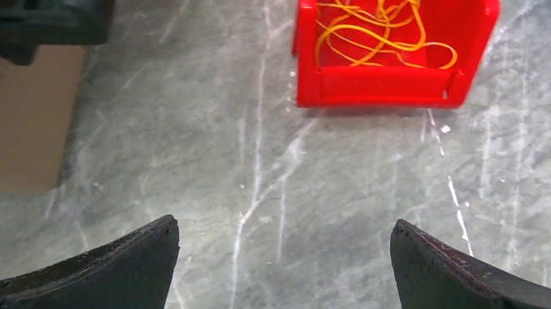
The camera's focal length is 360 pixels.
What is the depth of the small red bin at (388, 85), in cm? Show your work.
True size ≈ 12.3 cm
Edge pixels: (293, 45), (487, 45)
Size in pixels = 487 − 293 = 194 px
Depth = focal length × true size / size in pixels = 360 × 12.3 / 194 = 22.8 cm
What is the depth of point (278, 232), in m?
0.257
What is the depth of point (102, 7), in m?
0.119
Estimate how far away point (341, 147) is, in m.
0.271
